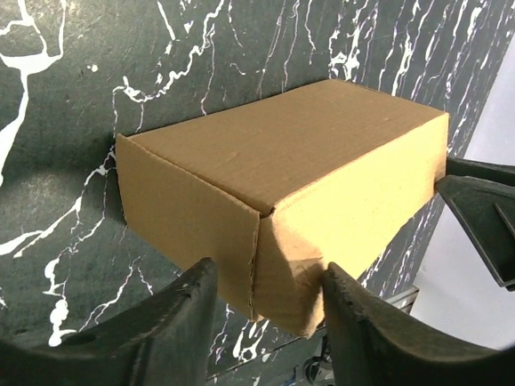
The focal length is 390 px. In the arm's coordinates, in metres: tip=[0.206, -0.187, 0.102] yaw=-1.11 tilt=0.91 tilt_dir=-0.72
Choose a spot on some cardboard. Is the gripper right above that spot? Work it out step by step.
Cardboard: pixel (278, 186)
Spot straight below the gripper: (267, 262)
Gap right in the picture ≈ 0.008 m
Gap up in the picture ≈ 0.030 m
Picture right, in the arm's axes = (cos(yaw), sin(yaw)) = (cos(-1.11), sin(-1.11)) = (0.445, -0.896)
Picture up, in the arm's axes = (-sin(yaw), cos(yaw)) = (0.896, 0.445)
Move = gap right * picture right + gap up * picture up = 0.008 * (0.445, -0.896) + 0.030 * (0.896, 0.445) = (0.030, 0.006) m
Target = tip + move = (0.206, -0.187) + (0.030, 0.006) = (0.236, -0.181) m
Length of the move = sqrt(0.030^2 + 0.006^2) = 0.031 m
Lined up (within 0.02 m)? 0.031 >= 0.02, so no
